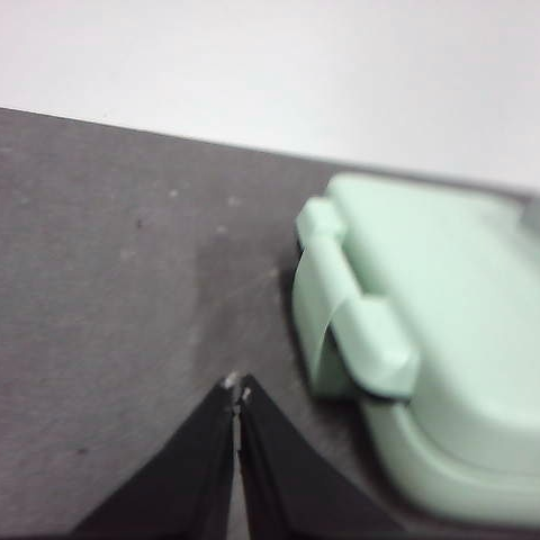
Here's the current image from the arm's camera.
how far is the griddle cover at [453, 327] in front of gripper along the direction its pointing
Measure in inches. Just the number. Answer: 4.4
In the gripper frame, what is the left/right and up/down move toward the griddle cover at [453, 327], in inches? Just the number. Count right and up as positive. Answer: 4.0, -1.5
